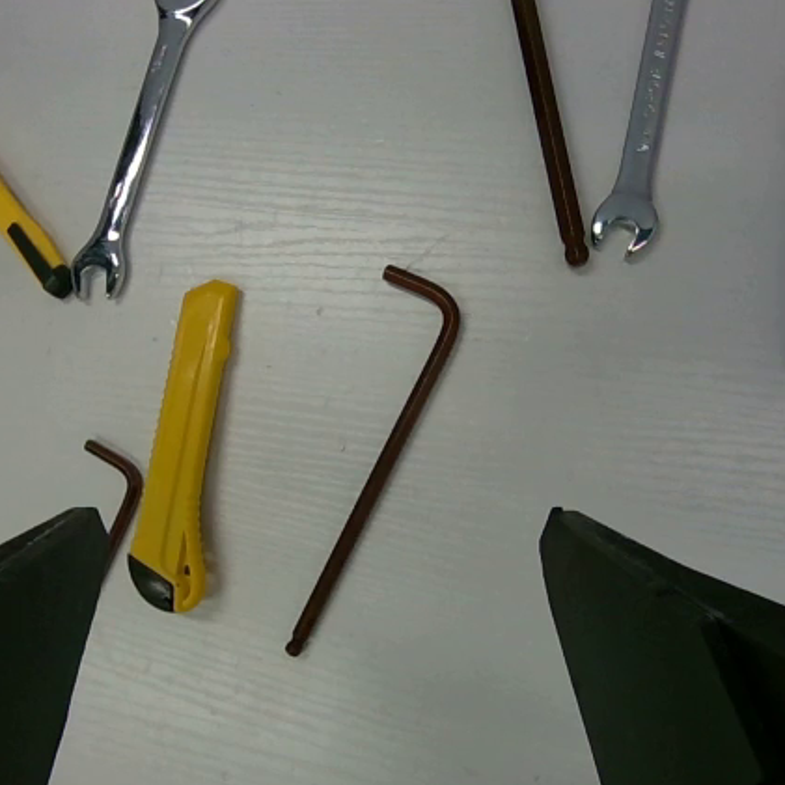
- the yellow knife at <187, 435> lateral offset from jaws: Left 50 mm
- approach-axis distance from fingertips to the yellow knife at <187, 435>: 96 mm
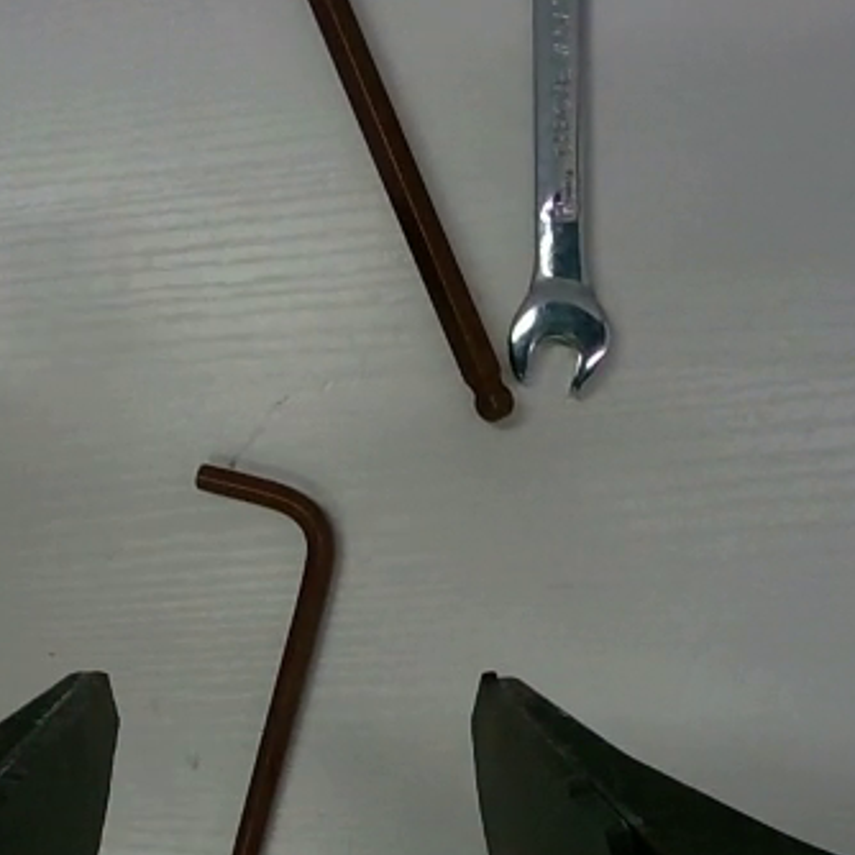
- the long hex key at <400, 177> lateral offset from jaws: Right 22 mm
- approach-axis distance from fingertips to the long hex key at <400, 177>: 111 mm
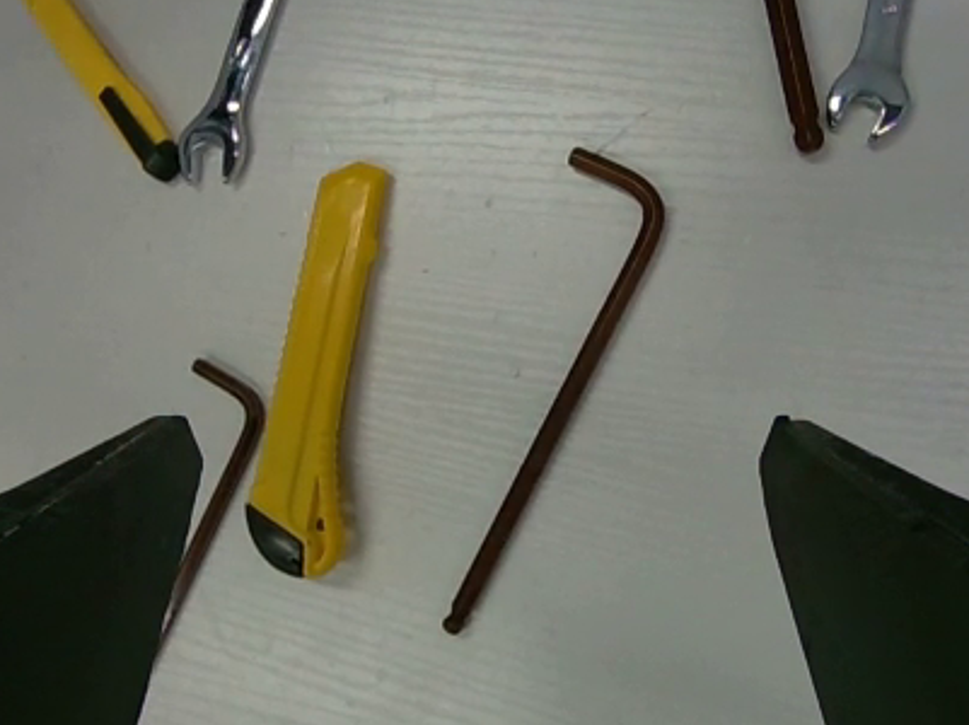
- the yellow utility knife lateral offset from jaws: Left 47 mm
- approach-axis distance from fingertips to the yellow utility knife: 92 mm
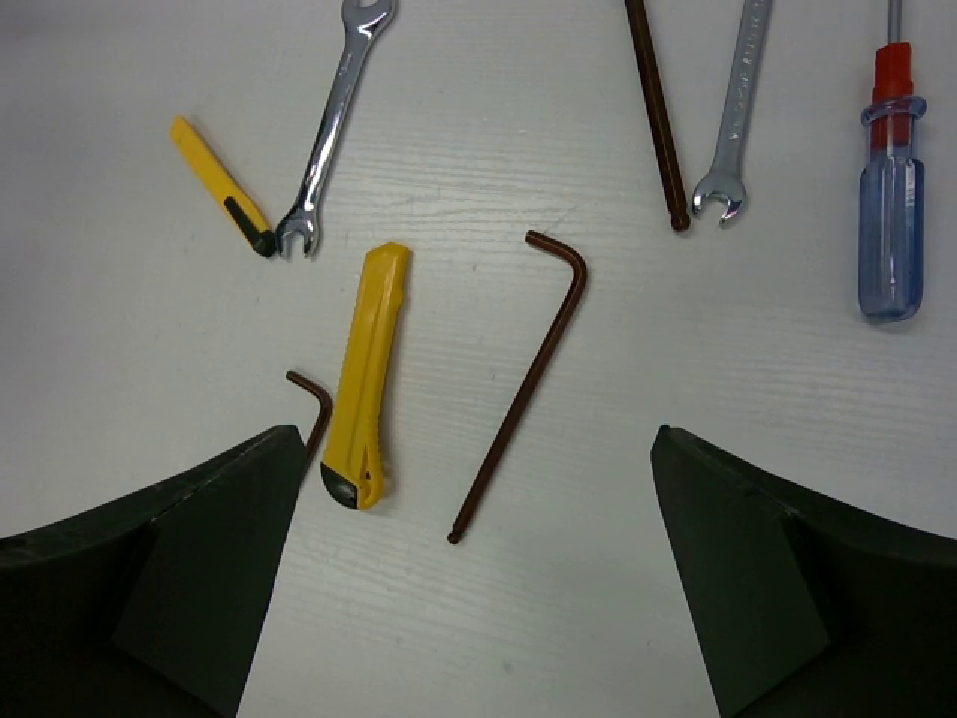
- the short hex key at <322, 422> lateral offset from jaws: Left 76 mm
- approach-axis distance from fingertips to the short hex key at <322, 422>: 85 mm
